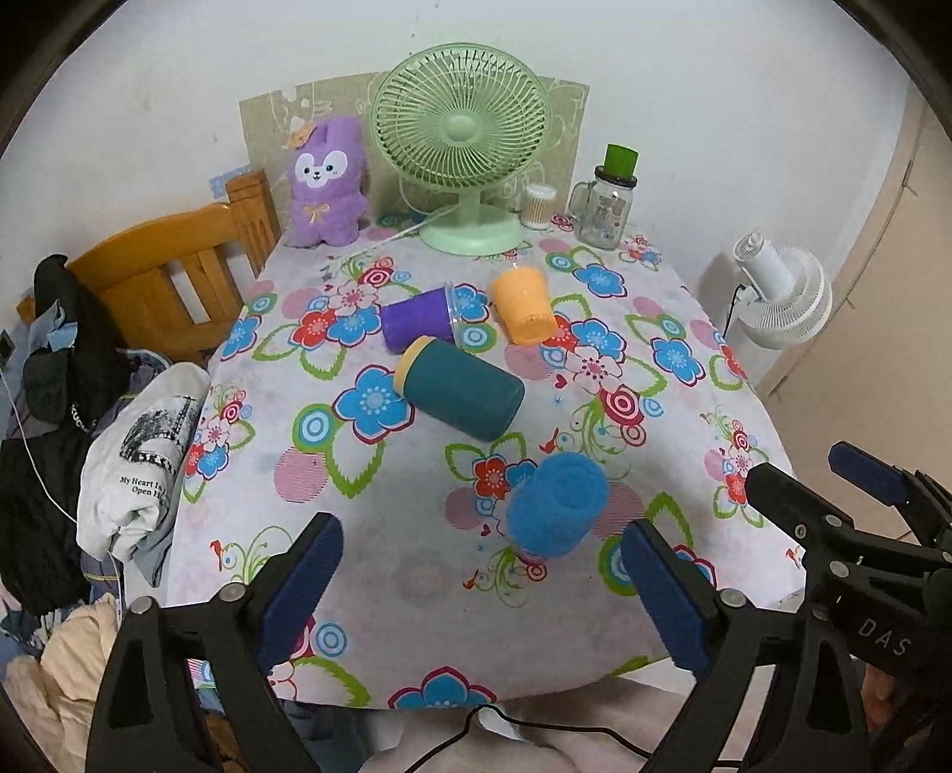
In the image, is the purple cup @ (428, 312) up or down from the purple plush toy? Down
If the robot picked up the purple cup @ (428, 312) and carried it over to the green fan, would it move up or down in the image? Up
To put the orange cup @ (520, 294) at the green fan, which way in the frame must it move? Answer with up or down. Up
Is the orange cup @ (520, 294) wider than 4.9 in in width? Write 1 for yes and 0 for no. 0
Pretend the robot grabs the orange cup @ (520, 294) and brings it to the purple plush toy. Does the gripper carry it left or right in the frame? Left
